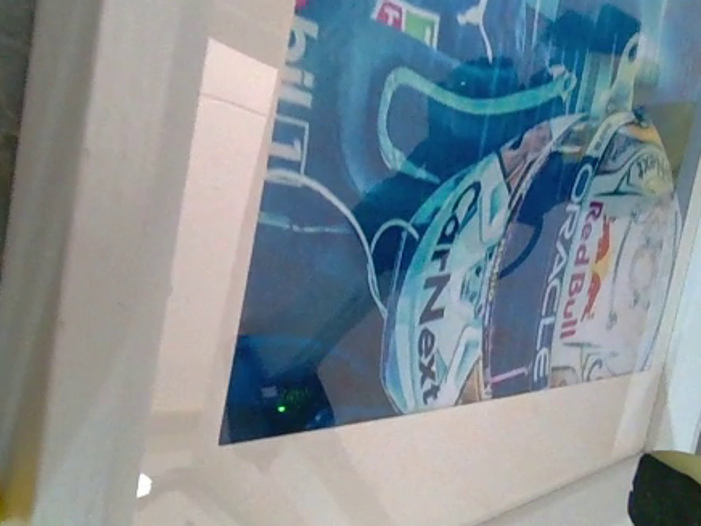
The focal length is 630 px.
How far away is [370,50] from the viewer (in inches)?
5.42

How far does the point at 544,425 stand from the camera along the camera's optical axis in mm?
245

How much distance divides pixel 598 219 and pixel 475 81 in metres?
0.096

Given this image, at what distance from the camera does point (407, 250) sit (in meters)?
0.162

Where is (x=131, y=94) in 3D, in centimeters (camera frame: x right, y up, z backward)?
(-3.4, 2.6, -9.4)

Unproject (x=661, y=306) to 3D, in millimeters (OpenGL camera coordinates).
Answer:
(145, -20, -304)

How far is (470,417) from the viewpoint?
205 mm

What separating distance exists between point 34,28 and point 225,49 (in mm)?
32

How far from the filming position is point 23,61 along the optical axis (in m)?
0.095

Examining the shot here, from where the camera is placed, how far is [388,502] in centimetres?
18.6

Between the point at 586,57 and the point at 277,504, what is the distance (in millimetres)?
162

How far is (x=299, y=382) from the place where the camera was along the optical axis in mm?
147

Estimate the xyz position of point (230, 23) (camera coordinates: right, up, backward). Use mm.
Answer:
(-22, 43, -112)

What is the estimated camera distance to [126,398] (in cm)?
10.3

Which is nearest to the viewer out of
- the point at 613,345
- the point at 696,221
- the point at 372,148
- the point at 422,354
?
the point at 372,148

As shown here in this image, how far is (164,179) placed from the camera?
105 millimetres

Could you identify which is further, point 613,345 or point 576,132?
point 613,345

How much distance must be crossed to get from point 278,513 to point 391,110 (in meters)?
0.101

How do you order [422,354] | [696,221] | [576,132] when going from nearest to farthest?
[422,354] < [576,132] < [696,221]

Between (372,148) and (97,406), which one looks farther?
(372,148)

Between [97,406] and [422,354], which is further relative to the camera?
[422,354]

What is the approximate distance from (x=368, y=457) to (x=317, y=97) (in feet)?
0.322

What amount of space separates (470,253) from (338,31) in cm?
7.7
